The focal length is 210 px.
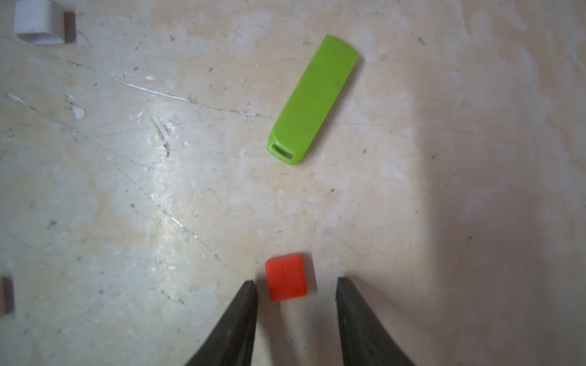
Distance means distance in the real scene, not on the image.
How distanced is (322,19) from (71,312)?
0.606 ft

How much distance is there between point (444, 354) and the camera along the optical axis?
9.9 cm

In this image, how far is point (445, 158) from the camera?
101 millimetres

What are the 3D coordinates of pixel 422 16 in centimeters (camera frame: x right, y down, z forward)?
(6.4, -7.7, 10.3)

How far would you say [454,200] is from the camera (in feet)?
0.330

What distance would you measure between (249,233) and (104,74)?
0.105 m

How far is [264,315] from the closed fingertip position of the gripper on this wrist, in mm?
20

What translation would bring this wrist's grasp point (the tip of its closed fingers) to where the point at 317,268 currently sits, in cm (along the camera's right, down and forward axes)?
(1.0, -1.0, 0.5)

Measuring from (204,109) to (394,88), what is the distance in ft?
0.314

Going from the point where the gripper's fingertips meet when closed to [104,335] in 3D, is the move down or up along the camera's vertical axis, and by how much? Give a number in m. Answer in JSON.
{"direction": "down", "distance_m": 0.021}

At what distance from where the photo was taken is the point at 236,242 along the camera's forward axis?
0.101 metres

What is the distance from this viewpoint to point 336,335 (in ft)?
0.327

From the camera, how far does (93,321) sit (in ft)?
0.331

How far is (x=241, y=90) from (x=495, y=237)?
0.143 metres

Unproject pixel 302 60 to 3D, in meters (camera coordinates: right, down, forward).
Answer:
(0.004, -0.056, 0.103)

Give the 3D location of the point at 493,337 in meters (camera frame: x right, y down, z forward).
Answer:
(0.096, 0.071, 0.099)

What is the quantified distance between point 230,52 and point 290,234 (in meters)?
0.090

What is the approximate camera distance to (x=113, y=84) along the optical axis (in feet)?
0.339

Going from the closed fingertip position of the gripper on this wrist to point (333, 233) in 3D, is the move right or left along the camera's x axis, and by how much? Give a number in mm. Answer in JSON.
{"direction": "right", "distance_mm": 18}

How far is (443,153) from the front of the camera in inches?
3.99

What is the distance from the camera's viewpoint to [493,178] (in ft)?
0.331

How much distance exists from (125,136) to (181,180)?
35 millimetres
